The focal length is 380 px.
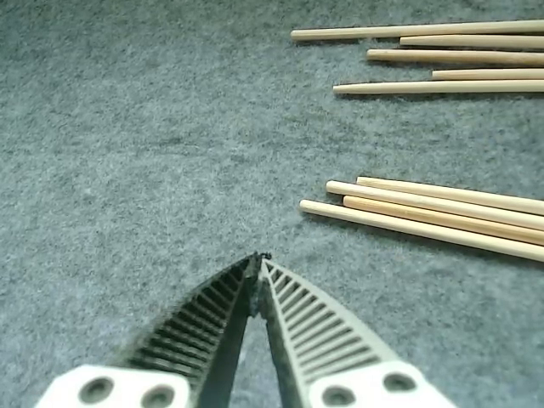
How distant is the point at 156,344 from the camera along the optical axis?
0.09 meters

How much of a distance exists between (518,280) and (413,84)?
0.10 metres

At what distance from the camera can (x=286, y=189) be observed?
191 mm

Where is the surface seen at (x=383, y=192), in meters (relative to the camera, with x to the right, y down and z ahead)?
(0.050, -0.006, 0.172)

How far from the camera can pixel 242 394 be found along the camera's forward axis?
0.509ft

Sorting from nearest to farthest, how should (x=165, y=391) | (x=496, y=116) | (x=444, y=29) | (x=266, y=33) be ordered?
(x=165, y=391) → (x=496, y=116) → (x=444, y=29) → (x=266, y=33)

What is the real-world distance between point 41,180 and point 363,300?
0.20 meters

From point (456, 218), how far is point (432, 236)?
0.040ft

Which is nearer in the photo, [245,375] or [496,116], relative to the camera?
[245,375]

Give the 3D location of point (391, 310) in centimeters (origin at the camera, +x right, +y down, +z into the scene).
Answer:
(4.9, 4.3, 15.6)

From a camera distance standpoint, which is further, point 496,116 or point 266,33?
point 266,33

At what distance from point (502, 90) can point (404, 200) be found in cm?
7.5

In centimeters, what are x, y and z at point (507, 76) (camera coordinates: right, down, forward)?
(11.3, -6.1, 18.4)

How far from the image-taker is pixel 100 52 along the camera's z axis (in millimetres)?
276

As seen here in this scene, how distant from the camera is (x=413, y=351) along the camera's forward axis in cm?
14.8

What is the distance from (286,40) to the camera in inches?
9.28

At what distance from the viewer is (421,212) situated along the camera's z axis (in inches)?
6.51

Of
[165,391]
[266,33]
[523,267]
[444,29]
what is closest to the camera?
[165,391]

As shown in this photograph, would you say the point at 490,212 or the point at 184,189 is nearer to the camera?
the point at 490,212

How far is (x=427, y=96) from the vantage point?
19.4cm

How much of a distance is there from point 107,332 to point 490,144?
198 millimetres

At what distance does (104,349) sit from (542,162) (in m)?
0.21

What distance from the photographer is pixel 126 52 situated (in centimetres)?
26.9
